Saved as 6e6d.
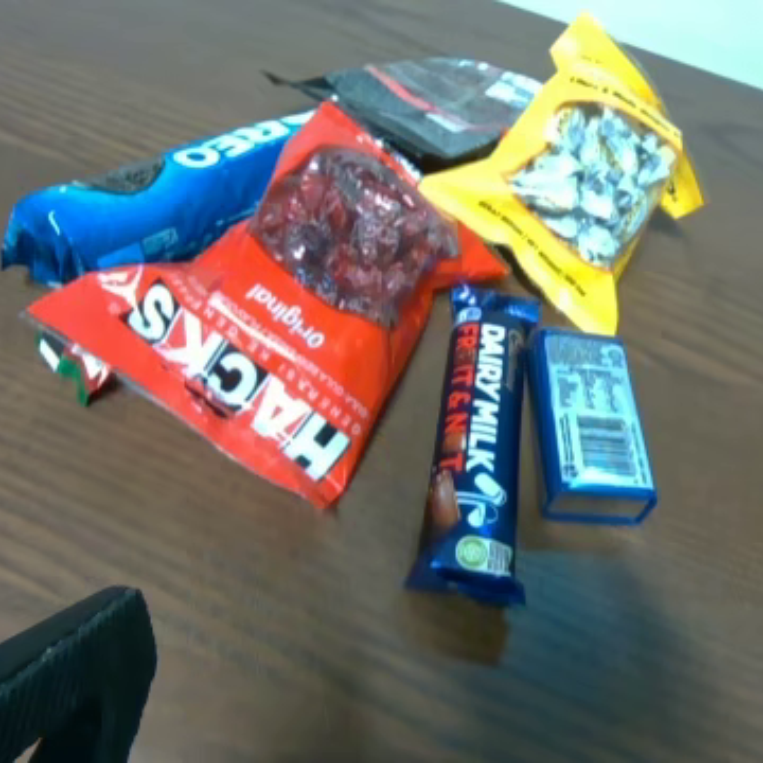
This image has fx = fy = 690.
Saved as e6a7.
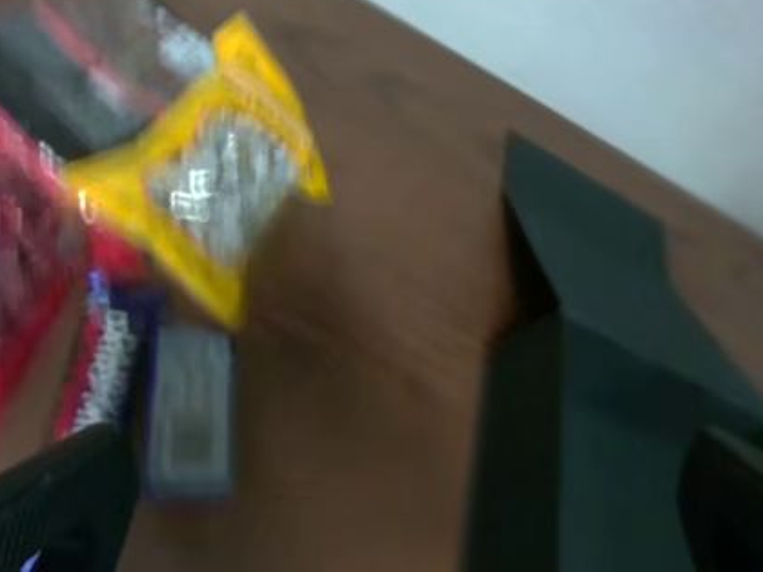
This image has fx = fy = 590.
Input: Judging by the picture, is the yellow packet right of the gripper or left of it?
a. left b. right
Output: a
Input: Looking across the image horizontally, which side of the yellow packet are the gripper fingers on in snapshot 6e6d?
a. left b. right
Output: a
